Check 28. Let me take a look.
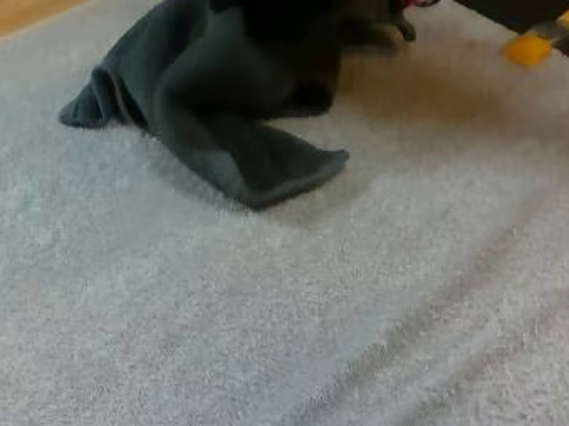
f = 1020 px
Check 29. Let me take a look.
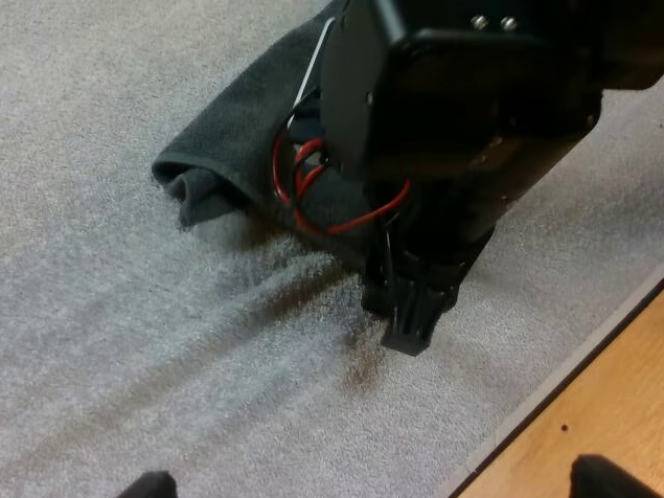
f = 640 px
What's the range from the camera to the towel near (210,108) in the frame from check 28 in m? 0.549 m.
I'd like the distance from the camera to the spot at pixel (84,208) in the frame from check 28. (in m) 0.506 m.
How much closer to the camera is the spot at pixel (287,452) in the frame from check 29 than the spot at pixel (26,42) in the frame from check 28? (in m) 0.276 m.
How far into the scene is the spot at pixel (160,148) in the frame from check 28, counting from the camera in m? 0.548 m.
